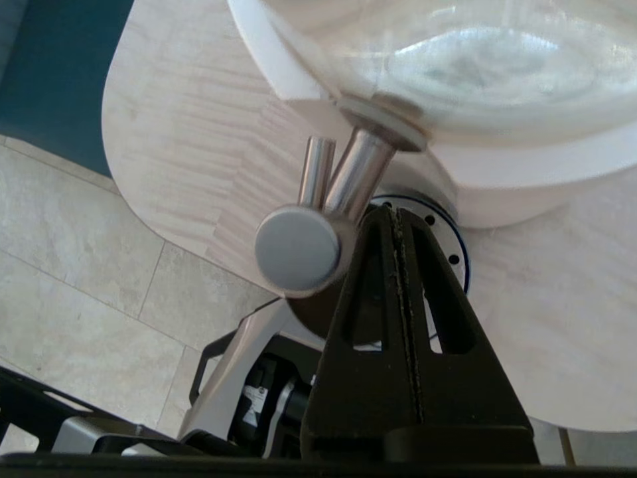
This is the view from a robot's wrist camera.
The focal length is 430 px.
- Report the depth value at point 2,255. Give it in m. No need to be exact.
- It's about 1.55 m away.
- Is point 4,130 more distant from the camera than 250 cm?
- Nope
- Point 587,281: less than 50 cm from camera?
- Yep
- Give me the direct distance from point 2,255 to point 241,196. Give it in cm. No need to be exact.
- Looks like 152 cm.
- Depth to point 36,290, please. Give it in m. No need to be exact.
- About 1.49 m.
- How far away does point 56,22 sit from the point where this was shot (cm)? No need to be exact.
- 96 cm, roughly.
